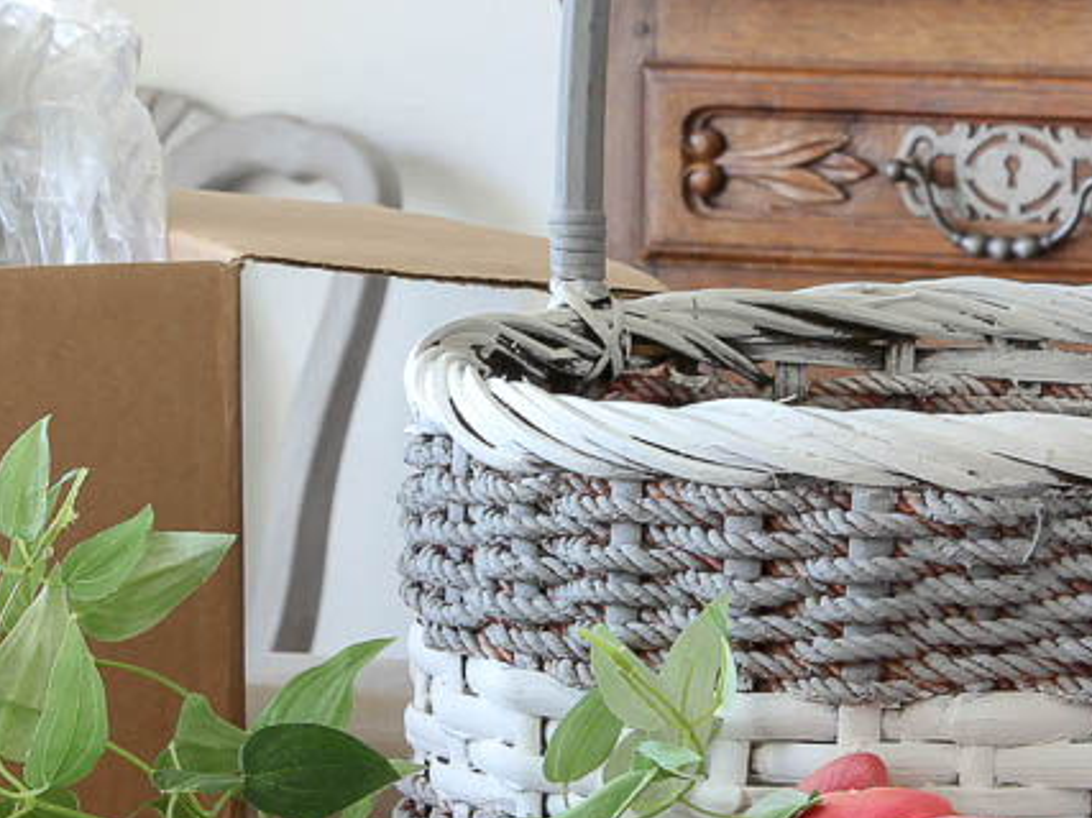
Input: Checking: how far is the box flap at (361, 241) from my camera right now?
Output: ~1340 millimetres
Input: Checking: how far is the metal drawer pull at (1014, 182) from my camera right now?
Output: ~2078 millimetres
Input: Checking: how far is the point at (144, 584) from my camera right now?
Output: ~1071 millimetres
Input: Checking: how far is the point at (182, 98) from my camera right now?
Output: ~2878 millimetres
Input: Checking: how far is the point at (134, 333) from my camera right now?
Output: ~1303 millimetres
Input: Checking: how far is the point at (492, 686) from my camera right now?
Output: ~1145 millimetres
